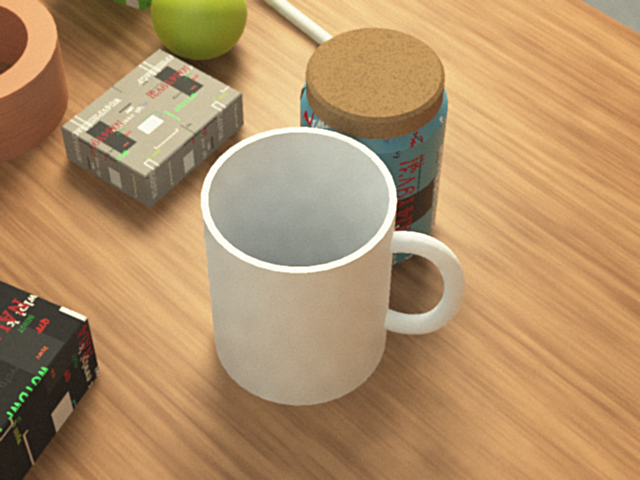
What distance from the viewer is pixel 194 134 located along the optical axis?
28.65 inches

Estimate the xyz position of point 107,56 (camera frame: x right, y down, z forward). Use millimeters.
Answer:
(-134, -116, 809)

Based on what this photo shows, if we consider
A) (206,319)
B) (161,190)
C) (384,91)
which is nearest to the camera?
(384,91)

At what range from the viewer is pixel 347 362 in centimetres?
62.5

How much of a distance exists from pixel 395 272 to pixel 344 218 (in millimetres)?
59

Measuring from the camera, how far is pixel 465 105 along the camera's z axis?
782mm

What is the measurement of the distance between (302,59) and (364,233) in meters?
0.196

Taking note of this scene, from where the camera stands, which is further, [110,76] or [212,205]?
[110,76]

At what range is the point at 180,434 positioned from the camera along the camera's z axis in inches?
24.83

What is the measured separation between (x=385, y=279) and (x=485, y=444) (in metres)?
0.098

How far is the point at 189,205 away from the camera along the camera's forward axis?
2.389 ft

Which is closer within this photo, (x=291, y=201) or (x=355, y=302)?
(x=355, y=302)

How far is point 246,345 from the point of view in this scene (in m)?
0.616

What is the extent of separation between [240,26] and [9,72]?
0.144 m

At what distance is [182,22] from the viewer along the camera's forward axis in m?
0.768

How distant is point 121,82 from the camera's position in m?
0.754

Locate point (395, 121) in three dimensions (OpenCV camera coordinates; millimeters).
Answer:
(36, -57, 613)

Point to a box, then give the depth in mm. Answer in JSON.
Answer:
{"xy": [153, 127], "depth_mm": 730}
